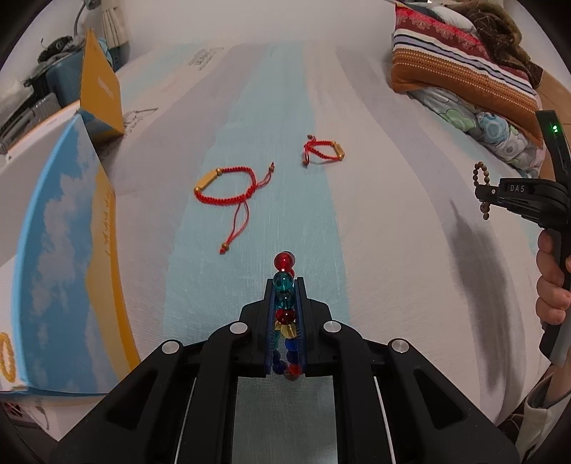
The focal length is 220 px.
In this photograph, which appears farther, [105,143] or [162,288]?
[105,143]

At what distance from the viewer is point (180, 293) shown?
0.516 ft

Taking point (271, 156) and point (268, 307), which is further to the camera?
point (271, 156)

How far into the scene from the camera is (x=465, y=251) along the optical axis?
208 millimetres

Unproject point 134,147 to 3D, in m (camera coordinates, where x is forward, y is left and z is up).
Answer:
(0.269, 0.236, 0.138)

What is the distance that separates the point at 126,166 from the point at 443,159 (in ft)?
1.826

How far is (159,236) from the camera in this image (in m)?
0.183

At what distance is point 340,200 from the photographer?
22.9 cm

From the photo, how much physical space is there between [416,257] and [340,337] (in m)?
0.173

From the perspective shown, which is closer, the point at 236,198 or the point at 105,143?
the point at 236,198

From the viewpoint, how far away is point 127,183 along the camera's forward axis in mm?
221

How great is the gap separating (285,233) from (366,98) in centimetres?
51.0

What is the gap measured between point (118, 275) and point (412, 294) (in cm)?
27.0

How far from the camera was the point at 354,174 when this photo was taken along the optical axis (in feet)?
0.851

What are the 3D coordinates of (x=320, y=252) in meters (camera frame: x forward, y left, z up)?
(0.190, -0.032, -0.016)

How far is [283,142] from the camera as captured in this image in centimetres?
28.8

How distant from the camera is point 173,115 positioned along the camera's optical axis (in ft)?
1.104

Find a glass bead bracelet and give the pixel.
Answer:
(284,282)
